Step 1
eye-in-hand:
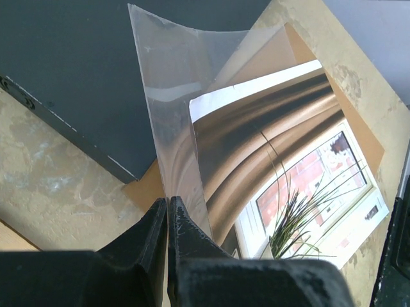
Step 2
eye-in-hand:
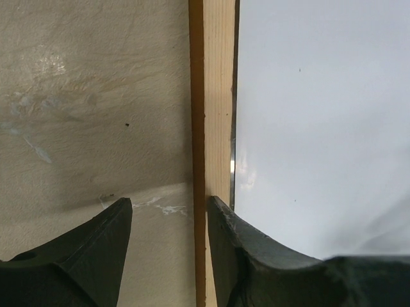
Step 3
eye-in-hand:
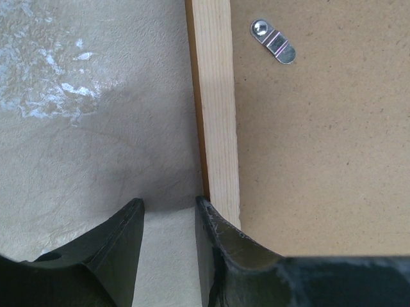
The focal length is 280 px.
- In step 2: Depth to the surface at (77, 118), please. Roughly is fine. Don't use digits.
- Thirteen centimetres.
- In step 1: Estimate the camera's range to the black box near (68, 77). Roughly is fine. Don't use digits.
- Twenty-three centimetres.
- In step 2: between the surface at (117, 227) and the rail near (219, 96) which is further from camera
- The rail near (219, 96).
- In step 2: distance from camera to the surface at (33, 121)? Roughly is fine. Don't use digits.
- Twelve centimetres.
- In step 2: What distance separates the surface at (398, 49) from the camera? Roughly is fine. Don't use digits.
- Nineteen centimetres.
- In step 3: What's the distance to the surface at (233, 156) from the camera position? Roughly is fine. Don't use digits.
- Fourteen centimetres.
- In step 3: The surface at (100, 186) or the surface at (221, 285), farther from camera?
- The surface at (100, 186).
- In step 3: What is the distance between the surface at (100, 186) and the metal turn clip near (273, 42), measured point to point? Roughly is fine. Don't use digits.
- Eleven centimetres.
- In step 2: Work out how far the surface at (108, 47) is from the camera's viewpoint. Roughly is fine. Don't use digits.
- Thirteen centimetres.
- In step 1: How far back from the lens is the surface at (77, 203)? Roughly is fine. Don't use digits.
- Twenty-five centimetres.
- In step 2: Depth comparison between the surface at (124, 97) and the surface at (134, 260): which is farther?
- The surface at (134, 260).
